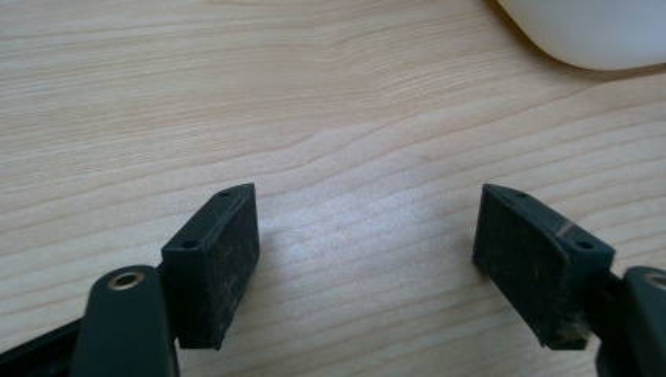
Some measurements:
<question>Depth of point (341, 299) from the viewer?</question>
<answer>11.9 cm</answer>
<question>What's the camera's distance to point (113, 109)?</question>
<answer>15.2 cm</answer>
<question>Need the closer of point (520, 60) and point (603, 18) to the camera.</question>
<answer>point (603, 18)</answer>
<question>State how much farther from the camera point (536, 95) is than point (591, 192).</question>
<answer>2.4 cm</answer>
